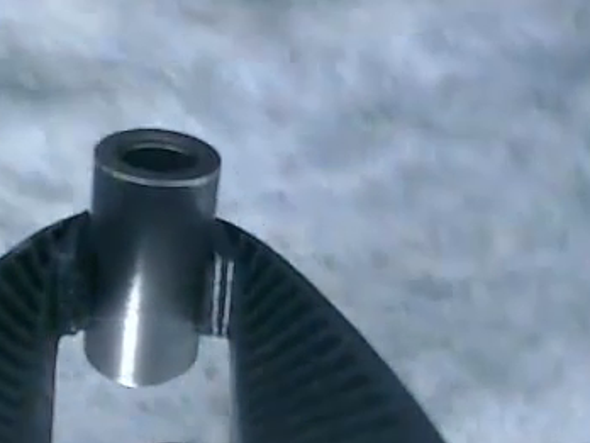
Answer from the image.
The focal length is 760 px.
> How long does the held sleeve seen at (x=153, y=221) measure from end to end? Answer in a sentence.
The real-world length of the held sleeve seen at (x=153, y=221) comes to approximately 3.9 cm.
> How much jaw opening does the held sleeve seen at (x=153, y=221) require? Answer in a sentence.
The held sleeve seen at (x=153, y=221) has a width of 2.1 cm.
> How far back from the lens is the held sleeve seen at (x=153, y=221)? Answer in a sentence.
Seen from the camera, the held sleeve seen at (x=153, y=221) lies at a depth of 10.7 cm.
